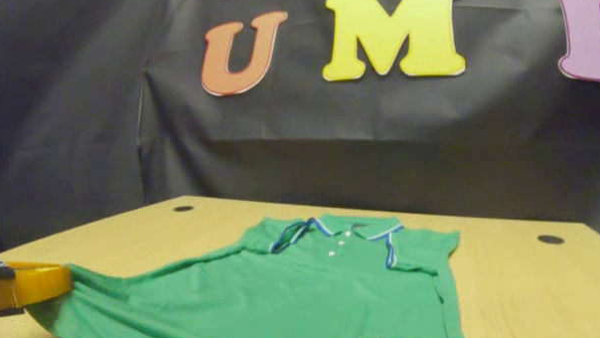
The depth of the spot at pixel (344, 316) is 11.7 in.
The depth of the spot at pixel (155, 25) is 41.9 in.
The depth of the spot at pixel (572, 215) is 20.2 in.
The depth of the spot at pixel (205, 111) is 38.4 in.
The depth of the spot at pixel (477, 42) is 23.5 in.
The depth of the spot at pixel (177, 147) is 41.2 in.
